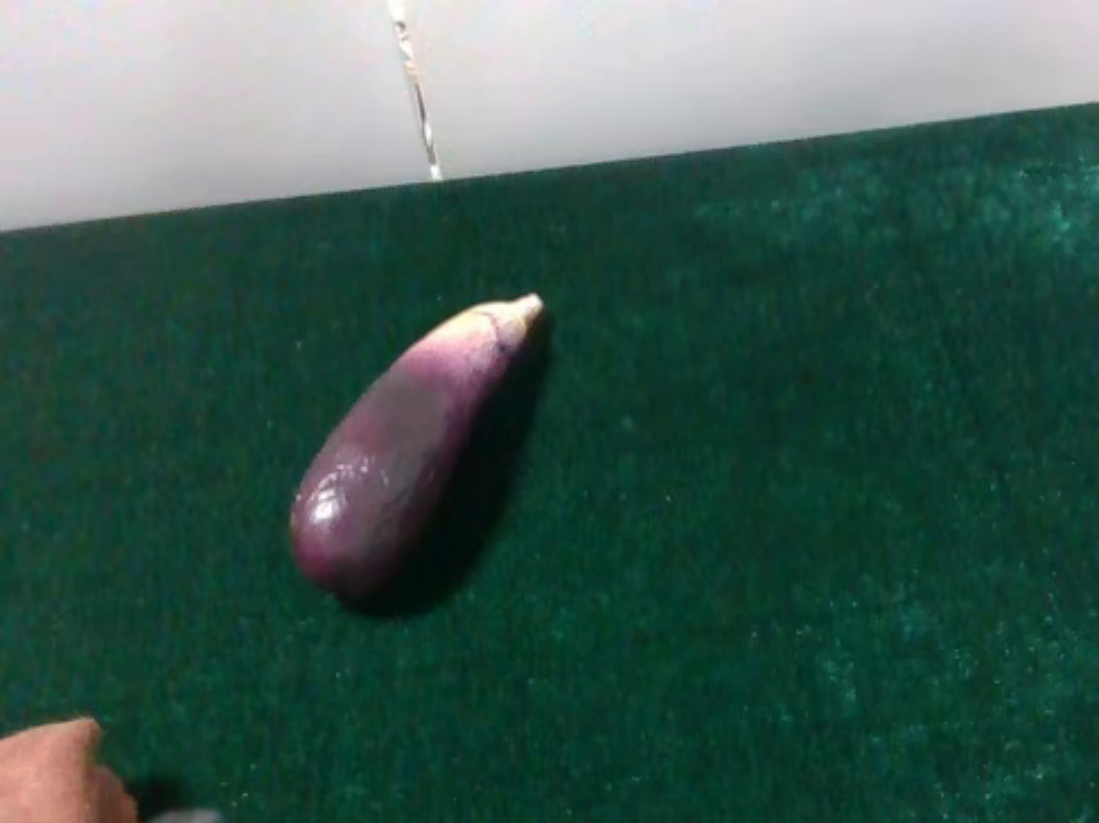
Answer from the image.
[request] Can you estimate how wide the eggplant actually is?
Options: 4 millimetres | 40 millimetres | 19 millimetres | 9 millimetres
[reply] 40 millimetres
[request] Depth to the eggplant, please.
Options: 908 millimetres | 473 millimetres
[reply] 473 millimetres
